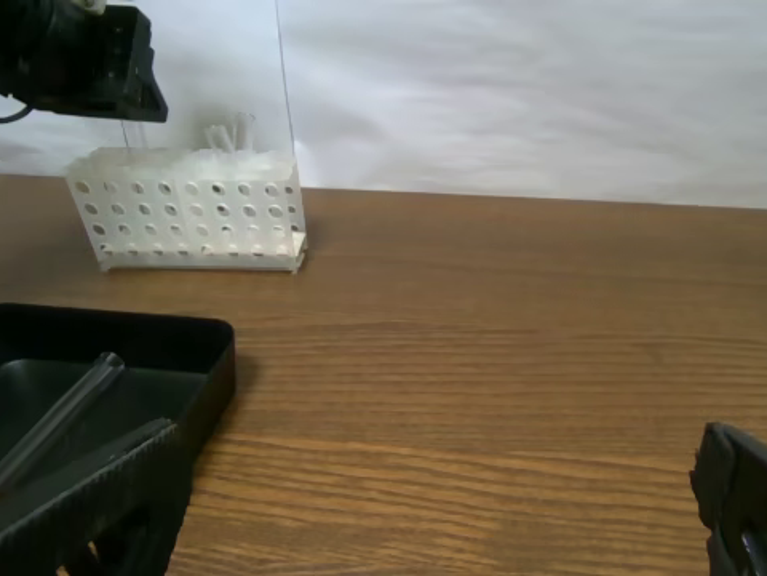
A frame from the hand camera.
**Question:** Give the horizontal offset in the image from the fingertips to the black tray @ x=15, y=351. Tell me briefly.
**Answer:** Estimate: 11.7 inches to the left.

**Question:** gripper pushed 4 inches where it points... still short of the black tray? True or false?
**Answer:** true

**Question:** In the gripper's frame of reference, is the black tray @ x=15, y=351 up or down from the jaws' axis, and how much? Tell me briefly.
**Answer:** Move 5.1 inches down.

